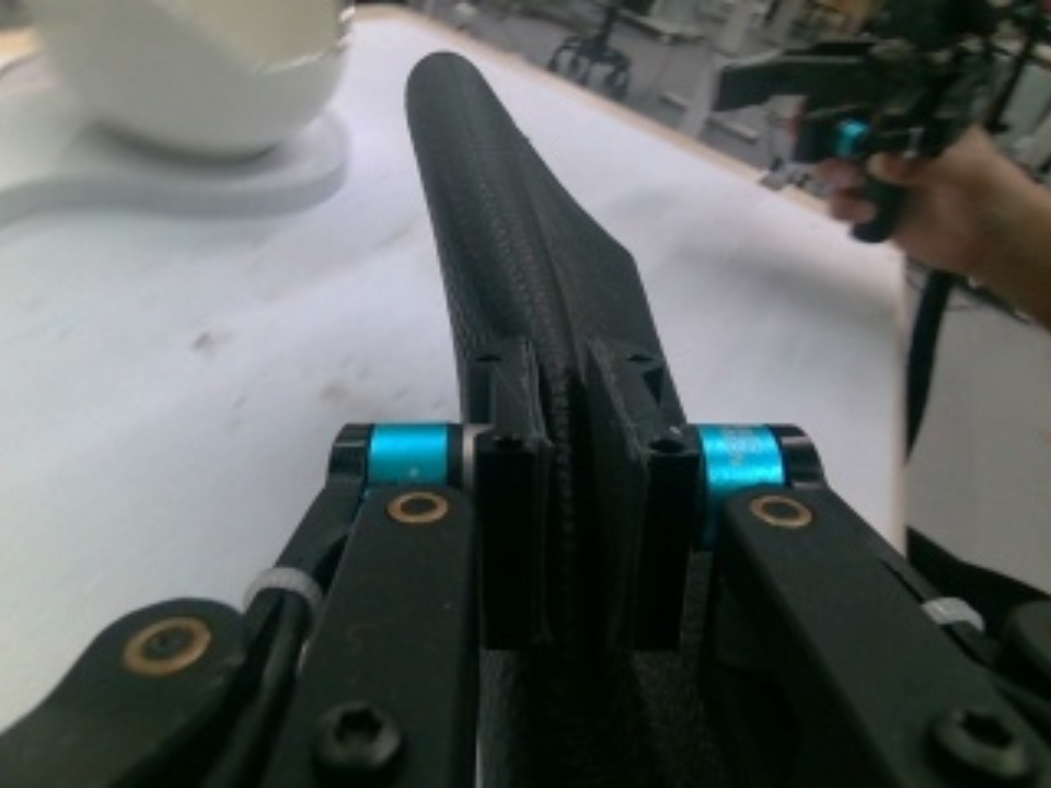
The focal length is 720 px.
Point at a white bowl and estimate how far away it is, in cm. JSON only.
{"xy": [201, 73], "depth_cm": 28.9}
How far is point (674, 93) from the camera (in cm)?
337.7
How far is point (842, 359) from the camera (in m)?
0.406
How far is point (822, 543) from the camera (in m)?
0.069
